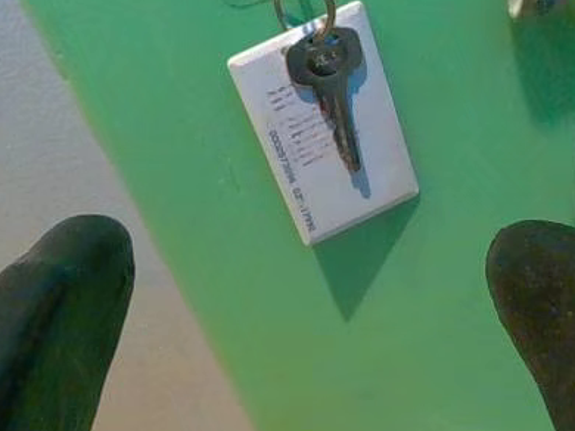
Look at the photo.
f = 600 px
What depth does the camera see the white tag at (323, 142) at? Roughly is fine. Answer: Around 8 inches.
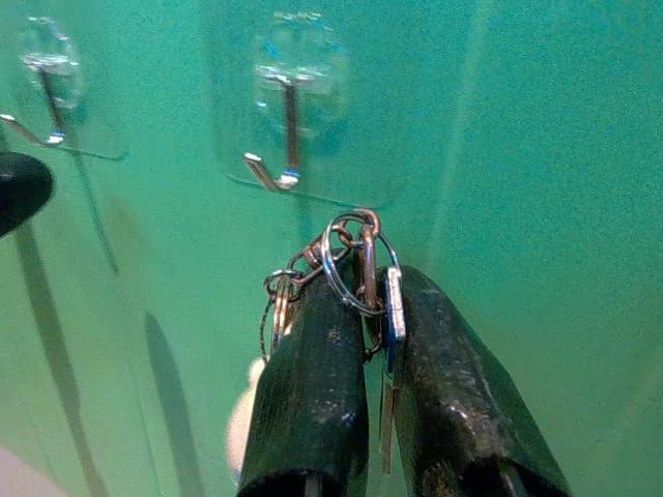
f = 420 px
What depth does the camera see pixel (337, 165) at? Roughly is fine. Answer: Around 4 inches.
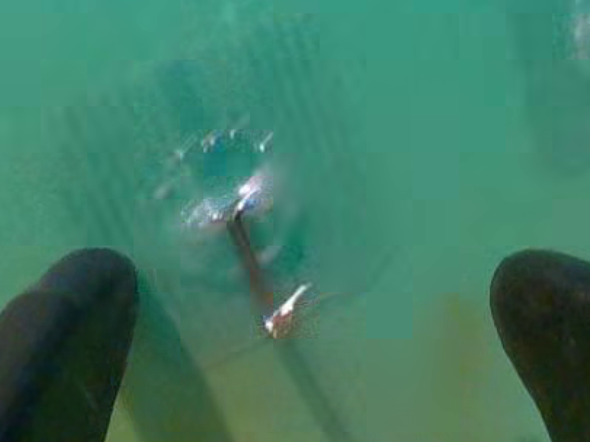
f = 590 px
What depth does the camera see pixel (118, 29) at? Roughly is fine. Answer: Around 4 inches.
